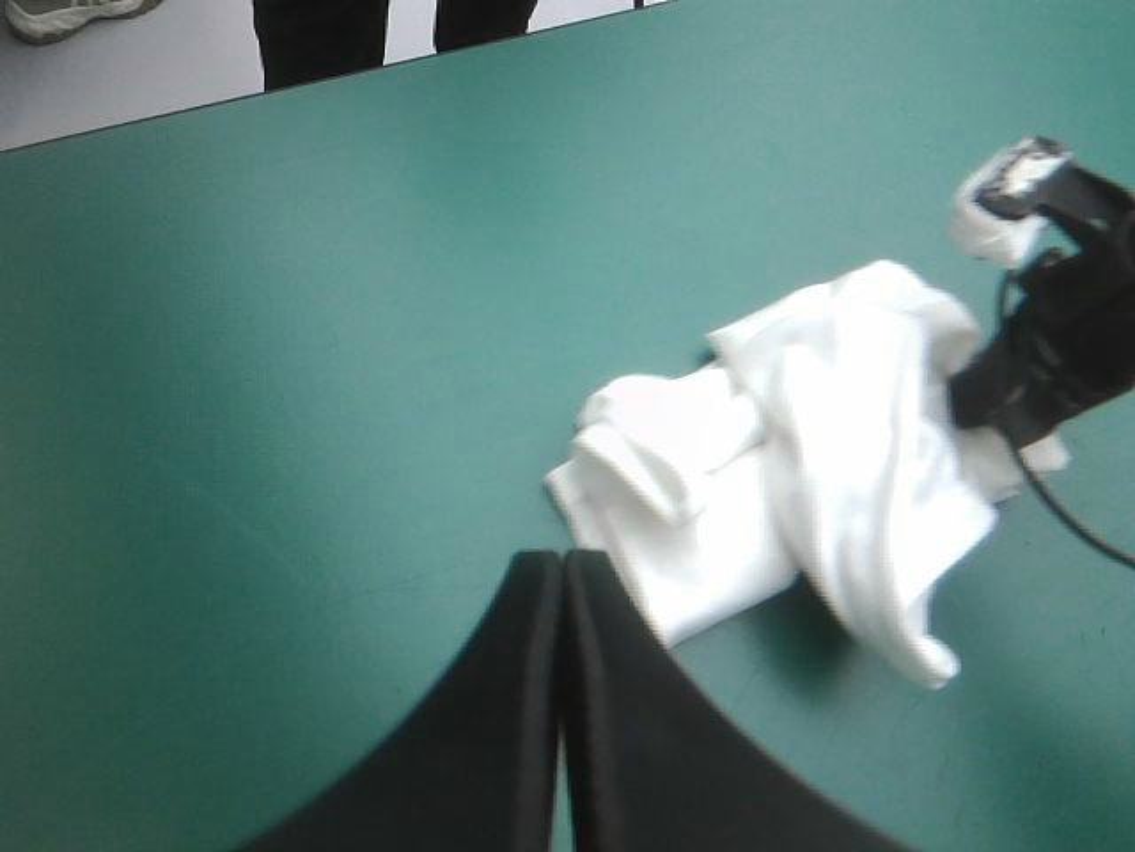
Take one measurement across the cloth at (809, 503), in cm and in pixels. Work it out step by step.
Physical size ≈ 19.4 cm
Edge pixels: (725, 328), (883, 657)
Apparent size = √((883 - 725)² + (657 - 328)²) = 365 px
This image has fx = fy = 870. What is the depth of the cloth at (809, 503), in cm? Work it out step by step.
Distance from the camera = focal length × physical size / apparent size = 870 × 19.4 / 365 = 46.2 cm
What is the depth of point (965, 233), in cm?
37.6
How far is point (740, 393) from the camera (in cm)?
49.0
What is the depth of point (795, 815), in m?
0.06
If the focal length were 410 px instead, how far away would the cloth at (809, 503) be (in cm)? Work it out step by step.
Distance from the camera = focal length × physical size / apparent size = 410 × 19.4 / 365 = 21.8 cm
